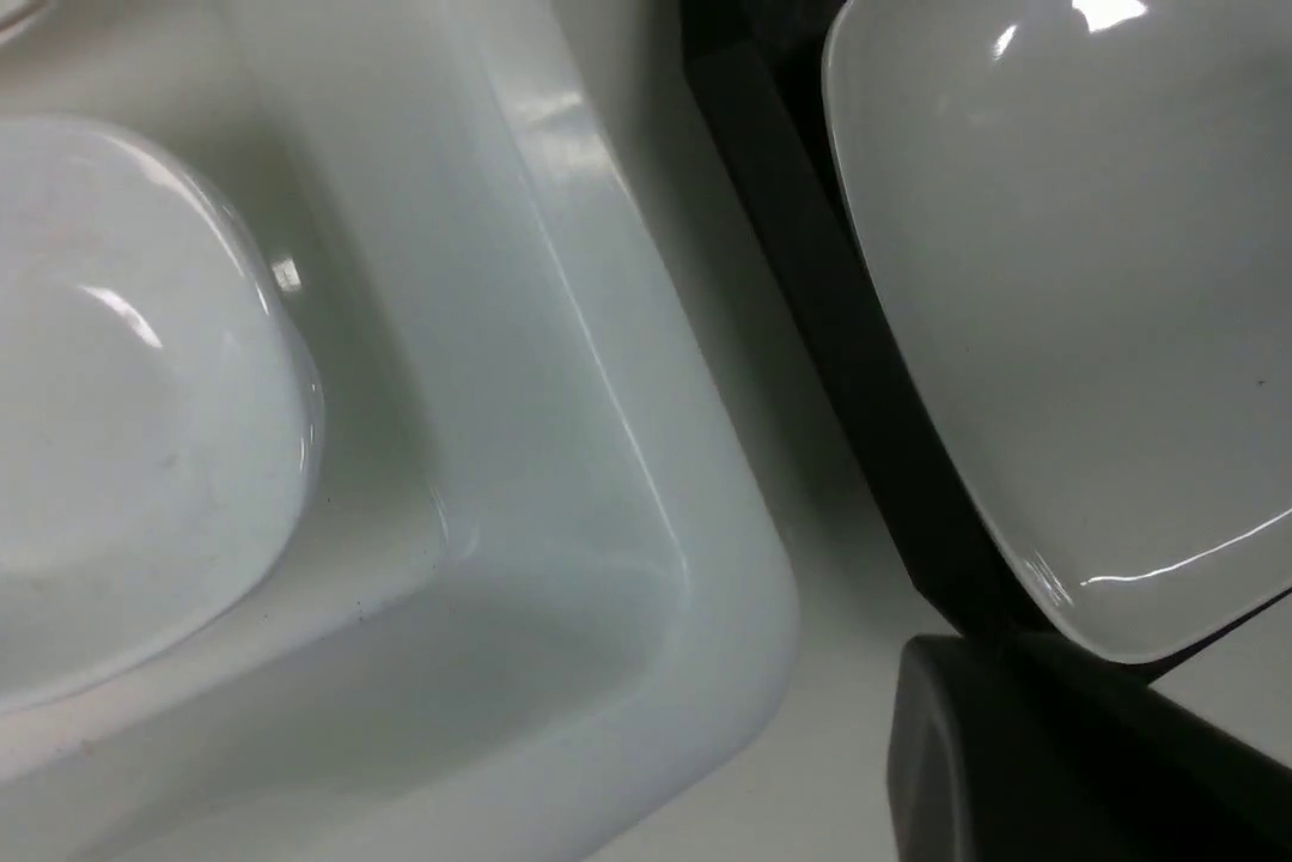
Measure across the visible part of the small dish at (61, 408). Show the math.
True span ~ 13.0 cm
Edge pixels: (60, 117), (60, 694)
Span in the image = 694 - 117 = 577 px
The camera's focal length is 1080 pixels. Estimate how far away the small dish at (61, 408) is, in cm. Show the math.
Depth = focal length * true span / span in the image = 1080 * 13.0 / 577 = 24.3 cm
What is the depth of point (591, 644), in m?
0.210
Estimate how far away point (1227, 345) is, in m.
0.402
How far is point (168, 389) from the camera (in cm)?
27.5
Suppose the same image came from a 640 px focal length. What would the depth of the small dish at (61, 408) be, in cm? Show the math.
Depth = focal length * true span / span in the image = 640 * 13.0 / 577 = 14.4 cm
